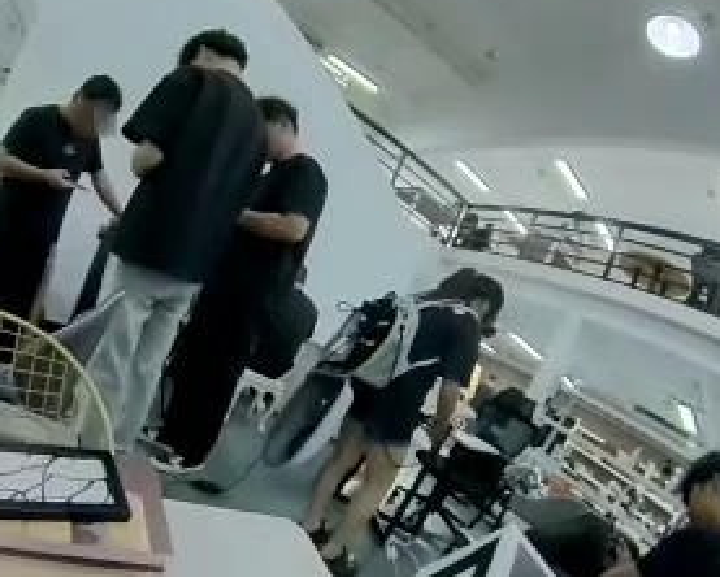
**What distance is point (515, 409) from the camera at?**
Estimated at 3.06m.

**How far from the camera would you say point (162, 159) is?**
1.05m or so.

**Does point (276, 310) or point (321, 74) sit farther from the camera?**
point (321, 74)

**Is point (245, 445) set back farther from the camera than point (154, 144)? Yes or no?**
Yes.

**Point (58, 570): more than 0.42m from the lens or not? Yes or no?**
No.

